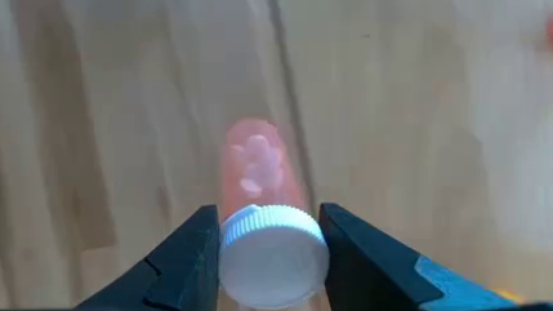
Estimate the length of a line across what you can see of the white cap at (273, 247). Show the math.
Physical size: about 2.5 cm
Edge pixels: (273, 205), (273, 309)
Apparent size = 309 - 205 = 104 px
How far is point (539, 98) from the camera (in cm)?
18.8
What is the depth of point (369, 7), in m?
0.18
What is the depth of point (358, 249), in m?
0.08
